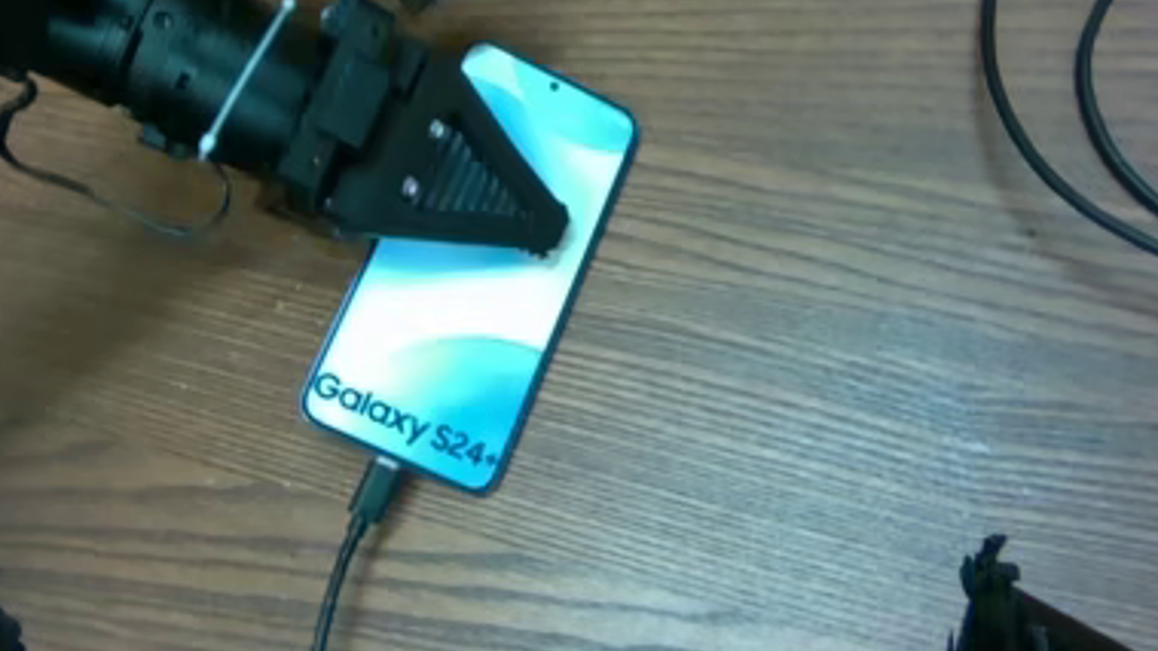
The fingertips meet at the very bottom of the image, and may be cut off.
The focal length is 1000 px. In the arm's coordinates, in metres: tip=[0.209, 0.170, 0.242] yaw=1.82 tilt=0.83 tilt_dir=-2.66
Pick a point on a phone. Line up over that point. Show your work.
Phone: pixel (441, 343)
Spot straight below the gripper: (666, 646)
Offset right in the image ~ -0.073 m
Offset up in the image ~ 0.103 m
Image right, in the arm's axes = (cos(yaw), sin(yaw)) = (cos(1.82), sin(1.82)) = (-0.247, 0.969)
Image up, in the arm's axes = (-sin(yaw), cos(yaw)) = (-0.969, -0.247)
Move = offset right * image right + offset up * image up = -0.073 * (-0.247, 0.969) + 0.103 * (-0.969, -0.247) = (-0.082, -0.096) m
Target = tip + move = (0.209, 0.170) + (-0.082, -0.096) = (0.127, 0.074) m
Distance to move = sqrt((-0.082)**2 + (-0.096)**2) = 0.126 m
Lined up before moving (within 0.02 m)? 0.126 >= 0.02, so no
